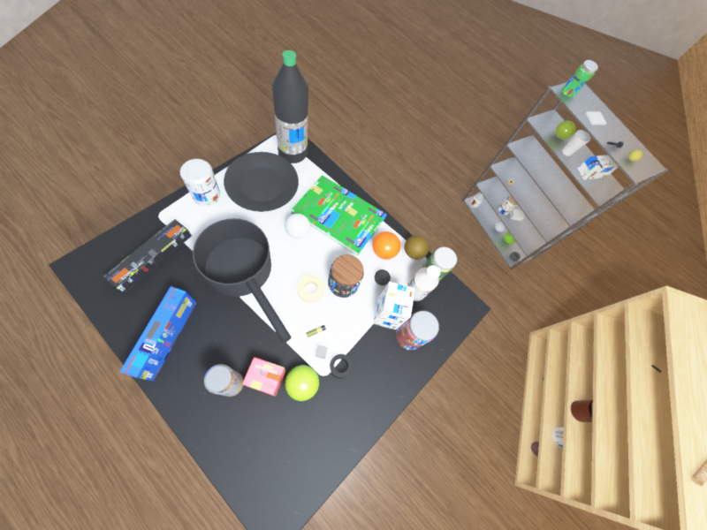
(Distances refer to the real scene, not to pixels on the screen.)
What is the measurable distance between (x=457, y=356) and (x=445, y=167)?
124.8cm

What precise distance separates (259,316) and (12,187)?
1.940 m

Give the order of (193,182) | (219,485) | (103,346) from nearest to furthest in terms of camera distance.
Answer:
(219,485), (193,182), (103,346)

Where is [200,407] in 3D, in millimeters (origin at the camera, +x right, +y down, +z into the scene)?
(-332, 309, 735)

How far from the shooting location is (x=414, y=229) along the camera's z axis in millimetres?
2061

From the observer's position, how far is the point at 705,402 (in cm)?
103.7

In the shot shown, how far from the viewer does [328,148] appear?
221.1 centimetres

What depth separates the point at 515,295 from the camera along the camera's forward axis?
198.0 cm

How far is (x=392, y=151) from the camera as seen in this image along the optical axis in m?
2.279

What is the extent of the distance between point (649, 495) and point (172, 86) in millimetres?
3070

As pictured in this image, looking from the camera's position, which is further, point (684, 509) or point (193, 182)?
point (684, 509)

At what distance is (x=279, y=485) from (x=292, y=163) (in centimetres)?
82.3

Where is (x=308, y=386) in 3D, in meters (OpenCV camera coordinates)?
(-0.095, 0.258, 0.721)

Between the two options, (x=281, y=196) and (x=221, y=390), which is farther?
(x=281, y=196)

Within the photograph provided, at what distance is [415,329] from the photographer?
744mm

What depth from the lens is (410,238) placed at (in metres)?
0.912

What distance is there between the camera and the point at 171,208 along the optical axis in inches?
35.75

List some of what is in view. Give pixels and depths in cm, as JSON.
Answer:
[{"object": "pot", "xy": [236, 262], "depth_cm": 86.9}, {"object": "jar", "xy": [442, 261], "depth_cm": 85.1}, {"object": "box", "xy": [148, 256], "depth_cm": 80.9}, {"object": "plate", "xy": [261, 181], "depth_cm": 97.5}]
